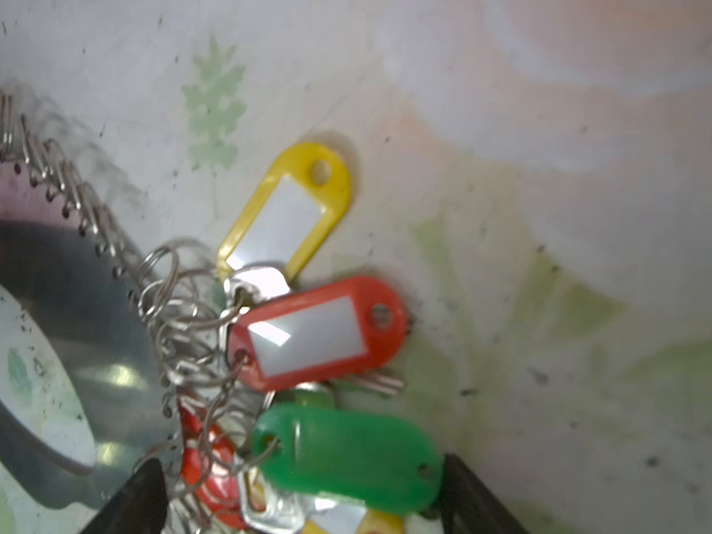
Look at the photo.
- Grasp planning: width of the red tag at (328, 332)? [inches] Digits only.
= 0.9
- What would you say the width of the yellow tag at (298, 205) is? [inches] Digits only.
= 0.9
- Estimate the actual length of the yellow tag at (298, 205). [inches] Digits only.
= 1.4
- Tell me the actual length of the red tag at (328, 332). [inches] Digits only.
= 2.1
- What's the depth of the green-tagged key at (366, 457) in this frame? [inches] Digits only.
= 3.7
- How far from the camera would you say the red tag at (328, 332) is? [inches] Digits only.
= 3.9
